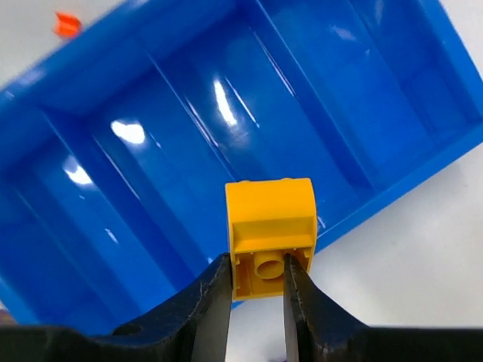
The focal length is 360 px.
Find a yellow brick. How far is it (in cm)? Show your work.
Location: (270, 234)
Opposite edges: (230, 241), (316, 235)
Size in pixels = √((316 − 230)² + (241 − 235)²) = 86 px
True size ≈ 3.2 cm
Depth = focal length × true size ÷ size in pixels = 360 × 3.2 ÷ 86 = 13.4 cm
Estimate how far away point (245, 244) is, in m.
0.132
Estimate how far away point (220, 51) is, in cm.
29.9
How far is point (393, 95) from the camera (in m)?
0.310
